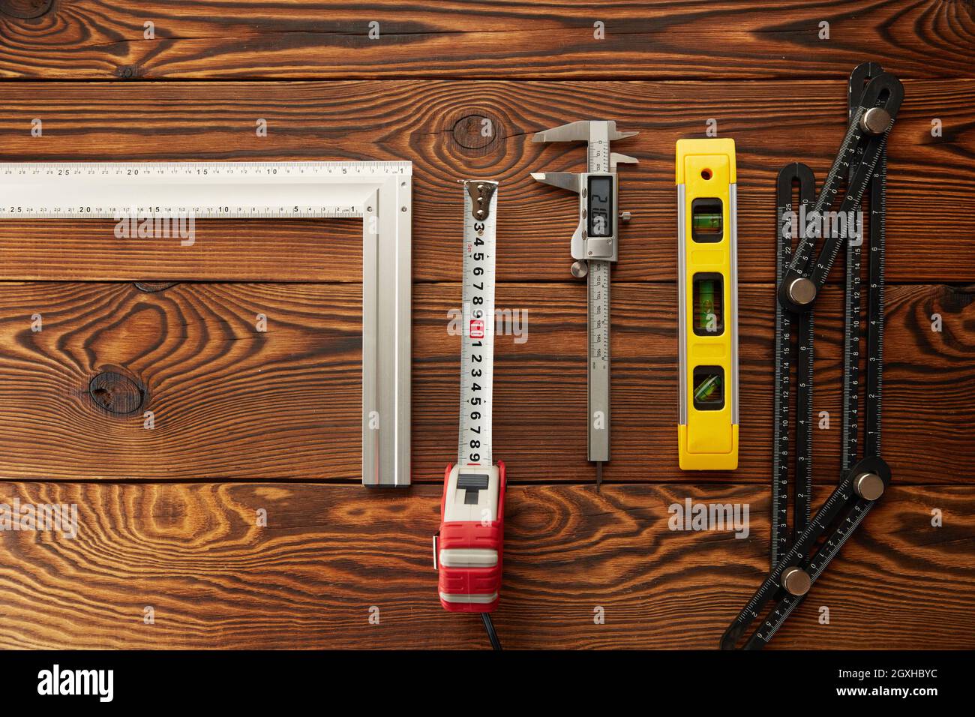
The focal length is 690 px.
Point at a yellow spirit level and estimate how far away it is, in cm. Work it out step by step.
Location: (706, 305)
Endpoints: (706, 142), (709, 469)
Size in pixels = √((709 - 706)² + (469 - 142)²) = 327 px
True size ≈ 23.3 cm
Distance = focal length × true size / size in pixels = 690 × 23.3 / 327 = 49.2 cm
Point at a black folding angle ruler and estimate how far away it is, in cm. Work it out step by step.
Location: (799, 355)
Endpoints: (760, 648), (867, 62)
Size in pixels = √((867 - 760)² + (648 - 62)²) = 596 px
True size ≈ 42.8 cm
Distance = focal length × true size / size in pixels = 690 × 42.8 / 596 = 49.6 cm
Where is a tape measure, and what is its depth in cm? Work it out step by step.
Location: (473, 464)
Endpoints: (481, 184), (493, 644)
Size in pixels = √((493 - 481)² + (644 - 184)²) = 460 px
True size ≈ 31.9 cm
Distance = focal length × true size / size in pixels = 690 × 31.9 / 460 = 47.9 cm
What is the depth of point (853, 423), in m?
0.50
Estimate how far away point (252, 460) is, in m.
0.51
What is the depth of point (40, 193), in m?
0.51
